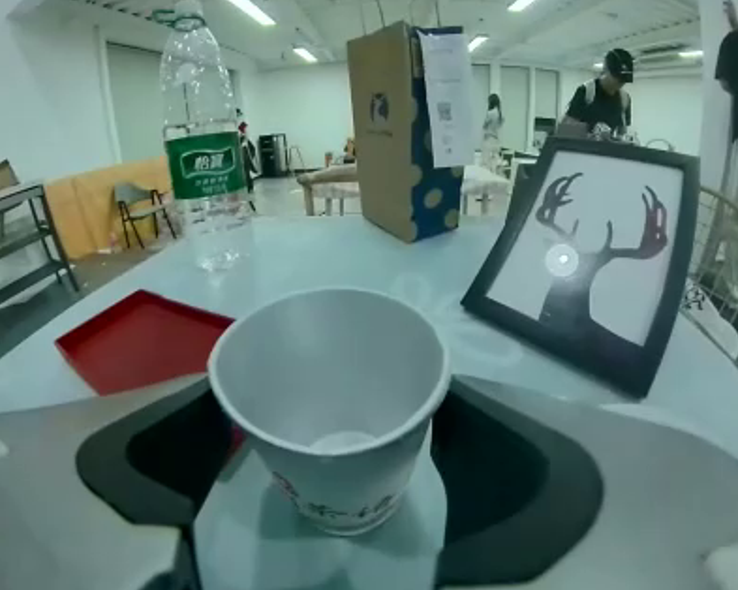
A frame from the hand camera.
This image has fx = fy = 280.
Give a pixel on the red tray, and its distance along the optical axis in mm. 143,339, 199 mm
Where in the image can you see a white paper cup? 331,395
